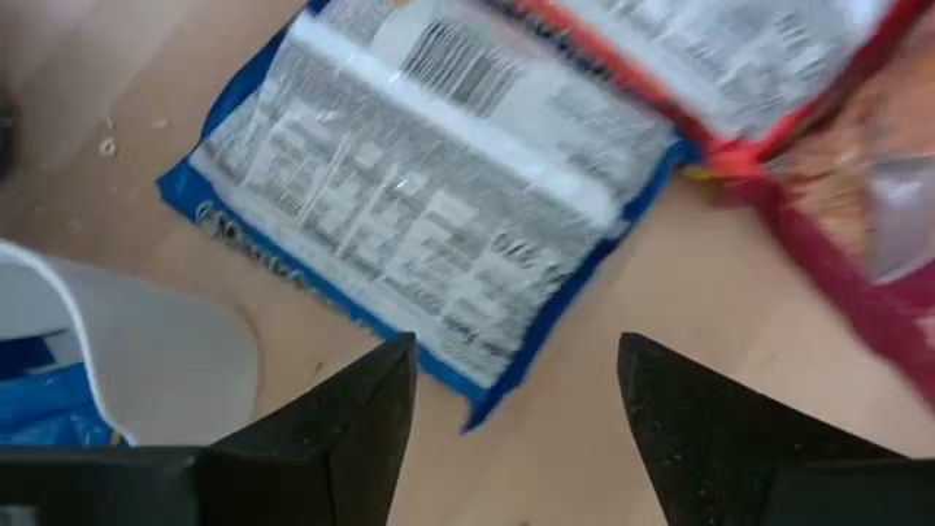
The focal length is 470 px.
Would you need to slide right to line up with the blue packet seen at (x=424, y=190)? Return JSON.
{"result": false}
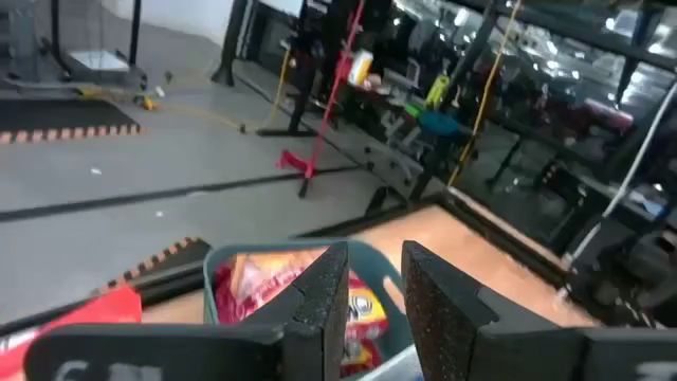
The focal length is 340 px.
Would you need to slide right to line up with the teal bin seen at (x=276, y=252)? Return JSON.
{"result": false}
